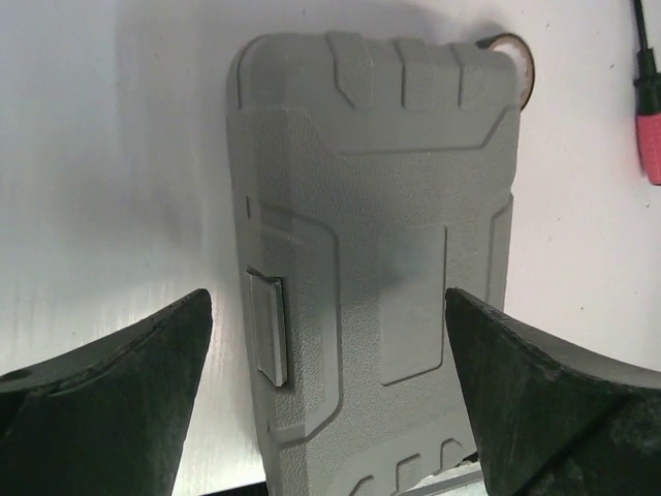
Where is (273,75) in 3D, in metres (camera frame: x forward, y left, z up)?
(0.119, 0.018, 0.051)

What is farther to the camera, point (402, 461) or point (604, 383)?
point (402, 461)

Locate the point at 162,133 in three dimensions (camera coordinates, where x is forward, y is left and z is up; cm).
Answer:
(15.0, 6.4, 4.3)

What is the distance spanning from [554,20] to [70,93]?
9.64 inches

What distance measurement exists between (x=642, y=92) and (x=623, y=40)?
0.124 feet

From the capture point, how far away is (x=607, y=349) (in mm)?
339

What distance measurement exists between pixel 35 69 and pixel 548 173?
0.26 m

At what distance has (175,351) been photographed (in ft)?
0.37

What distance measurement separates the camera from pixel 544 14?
221mm

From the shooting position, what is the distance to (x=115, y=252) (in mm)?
152

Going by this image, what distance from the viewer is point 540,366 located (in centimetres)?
8.2

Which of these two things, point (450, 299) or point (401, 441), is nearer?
point (450, 299)

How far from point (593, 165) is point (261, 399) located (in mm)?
263

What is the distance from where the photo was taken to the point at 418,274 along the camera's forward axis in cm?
15.9

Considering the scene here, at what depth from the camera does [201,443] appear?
18.6 centimetres

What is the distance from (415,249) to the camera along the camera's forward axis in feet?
0.51

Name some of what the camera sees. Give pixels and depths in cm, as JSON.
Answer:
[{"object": "grey case", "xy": [382, 207], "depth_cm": 14.4}]

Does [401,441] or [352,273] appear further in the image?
[401,441]
